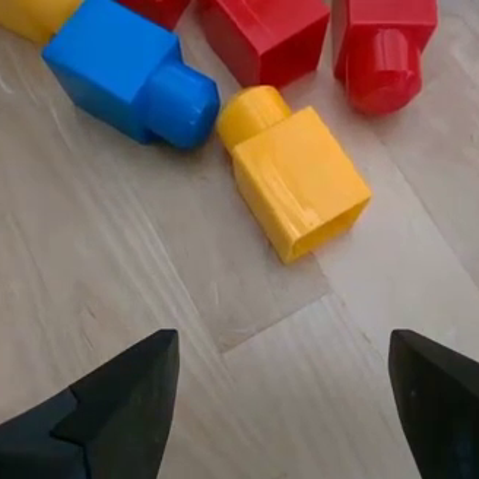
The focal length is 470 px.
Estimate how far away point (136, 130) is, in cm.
17.9
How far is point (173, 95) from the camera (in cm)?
16.4
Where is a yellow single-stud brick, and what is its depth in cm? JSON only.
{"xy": [303, 187], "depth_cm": 15.1}
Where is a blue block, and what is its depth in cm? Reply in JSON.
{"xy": [111, 56], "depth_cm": 16.3}
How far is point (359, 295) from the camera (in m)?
0.173
